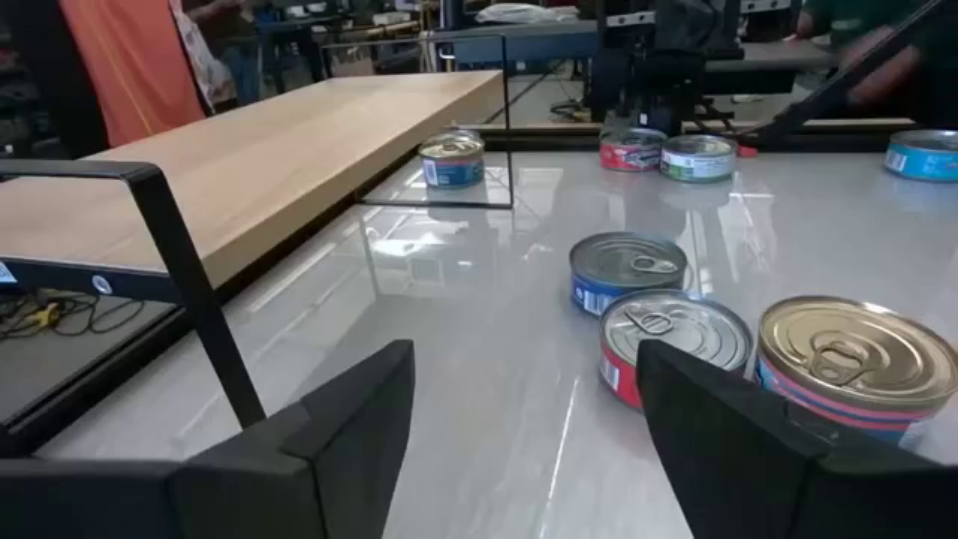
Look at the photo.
- Is the red-sided tin at (630, 147) small enough across to fit a 20 centimeters opening?
= Yes.
- How much is the distance from the blue-sided tin at (922, 150) to the red-sided tin at (630, 147)? Use centimeters. Leave out the unit.
= 30.4
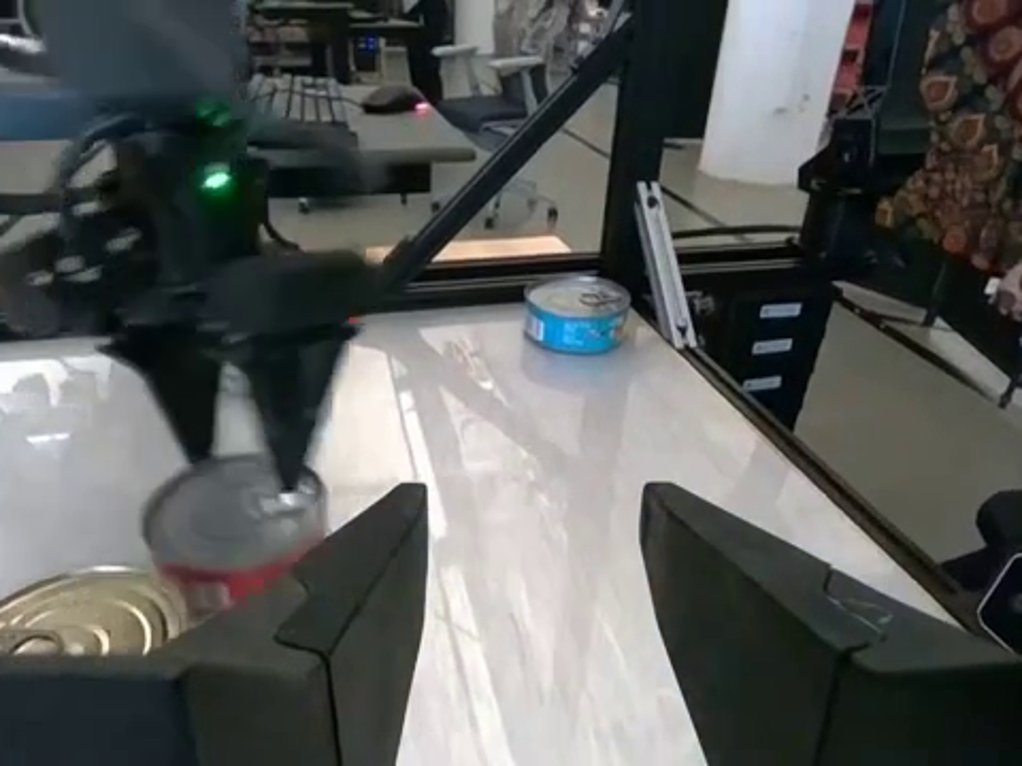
- Is the blue-sided tin at (575, 305) small enough across to fit a 6 centimeters opening?
= No.
- How much is the distance from the blue-sided tin at (575, 305) to the red-sided tin at (228, 528)? Use centimeters. Leave out the unit.
= 35.9
